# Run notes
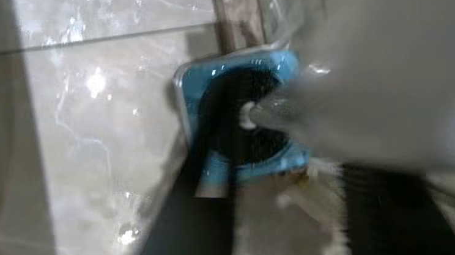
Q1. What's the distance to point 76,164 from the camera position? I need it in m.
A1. about 0.460 m

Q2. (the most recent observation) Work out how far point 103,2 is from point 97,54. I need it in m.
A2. about 0.058 m

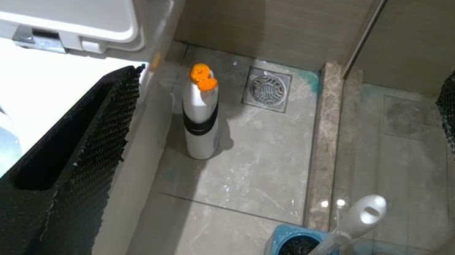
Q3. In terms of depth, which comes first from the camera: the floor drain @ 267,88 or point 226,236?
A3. point 226,236

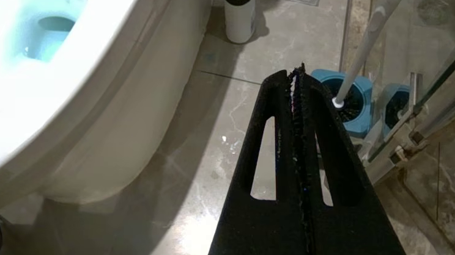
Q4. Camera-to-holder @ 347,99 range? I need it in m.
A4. about 0.594 m

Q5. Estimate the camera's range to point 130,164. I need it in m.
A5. about 0.680 m

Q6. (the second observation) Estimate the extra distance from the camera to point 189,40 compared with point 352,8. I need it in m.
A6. about 0.202 m

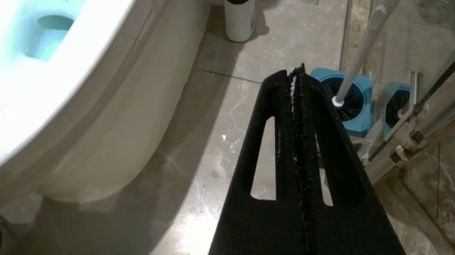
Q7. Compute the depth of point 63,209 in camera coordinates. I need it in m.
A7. about 0.715 m

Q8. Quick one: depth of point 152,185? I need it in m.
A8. about 0.722 m

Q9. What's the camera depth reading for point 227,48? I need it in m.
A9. about 0.830 m

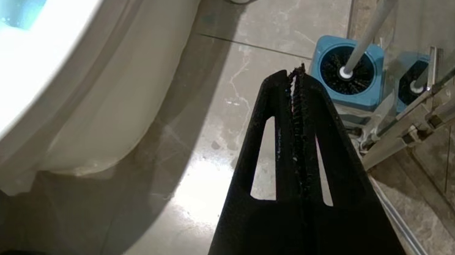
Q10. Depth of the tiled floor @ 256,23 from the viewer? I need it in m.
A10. about 0.762 m

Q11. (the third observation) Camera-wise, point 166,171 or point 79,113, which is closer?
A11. point 79,113

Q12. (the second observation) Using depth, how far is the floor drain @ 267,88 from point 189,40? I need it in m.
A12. about 0.210 m

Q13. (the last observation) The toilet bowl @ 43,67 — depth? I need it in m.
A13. about 0.310 m

